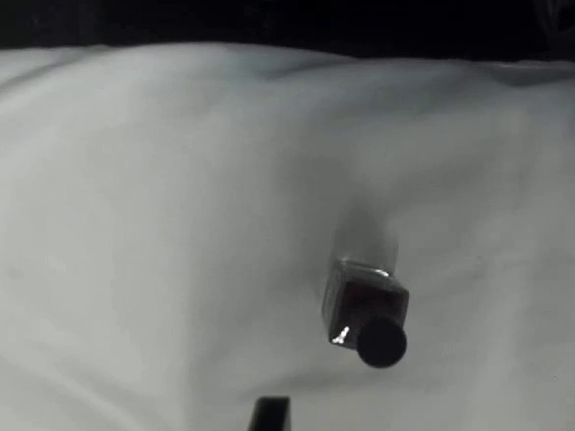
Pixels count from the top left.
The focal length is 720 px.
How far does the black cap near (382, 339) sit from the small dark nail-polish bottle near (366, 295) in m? 0.03
